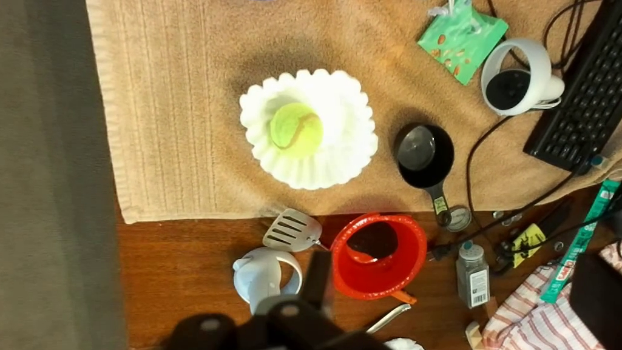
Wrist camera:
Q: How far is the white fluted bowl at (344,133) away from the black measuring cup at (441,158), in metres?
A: 0.145 m
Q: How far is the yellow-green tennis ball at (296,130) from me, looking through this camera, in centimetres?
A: 50.5 cm
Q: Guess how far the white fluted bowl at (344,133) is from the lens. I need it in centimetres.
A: 56.8 cm
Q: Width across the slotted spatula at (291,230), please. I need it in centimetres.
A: 7.8 cm
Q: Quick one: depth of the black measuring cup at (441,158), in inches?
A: 24.5 in
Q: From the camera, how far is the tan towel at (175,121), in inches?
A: 20.3 in
